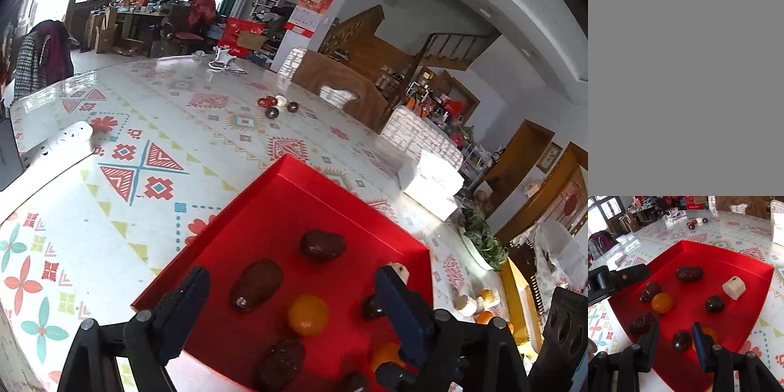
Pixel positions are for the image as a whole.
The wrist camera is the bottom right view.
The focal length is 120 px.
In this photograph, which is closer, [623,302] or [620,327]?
[620,327]

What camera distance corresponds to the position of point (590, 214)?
2.481 metres

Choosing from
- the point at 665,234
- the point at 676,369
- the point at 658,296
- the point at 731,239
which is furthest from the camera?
the point at 665,234

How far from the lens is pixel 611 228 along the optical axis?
336.9cm

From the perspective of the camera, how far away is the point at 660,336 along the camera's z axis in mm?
164

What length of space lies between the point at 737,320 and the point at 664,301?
11.4cm

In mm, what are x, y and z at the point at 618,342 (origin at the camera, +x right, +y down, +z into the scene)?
(-122, 90, 172)

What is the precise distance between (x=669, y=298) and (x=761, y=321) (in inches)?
5.88

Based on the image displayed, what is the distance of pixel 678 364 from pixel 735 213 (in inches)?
28.89

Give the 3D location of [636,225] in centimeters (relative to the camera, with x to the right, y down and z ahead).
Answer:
(-169.0, -243.8, 330.3)

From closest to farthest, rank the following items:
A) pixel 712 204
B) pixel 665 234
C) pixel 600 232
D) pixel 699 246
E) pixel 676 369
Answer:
1. pixel 676 369
2. pixel 699 246
3. pixel 665 234
4. pixel 712 204
5. pixel 600 232

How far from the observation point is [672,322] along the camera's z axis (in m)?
0.176

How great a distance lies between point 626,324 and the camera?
7.04 inches

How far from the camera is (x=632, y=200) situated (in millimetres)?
3285

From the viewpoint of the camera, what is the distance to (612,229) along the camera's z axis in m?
3.398

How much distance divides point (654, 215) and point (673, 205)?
26.86 inches

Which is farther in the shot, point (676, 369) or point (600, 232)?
point (600, 232)

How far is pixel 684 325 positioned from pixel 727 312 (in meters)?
0.069

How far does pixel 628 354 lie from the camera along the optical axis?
5.9 centimetres

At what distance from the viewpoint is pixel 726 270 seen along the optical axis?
22.3cm

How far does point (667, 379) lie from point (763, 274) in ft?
0.759

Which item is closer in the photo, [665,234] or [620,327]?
[620,327]

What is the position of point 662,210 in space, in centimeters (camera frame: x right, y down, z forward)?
(-62.0, -242.6, 269.1)
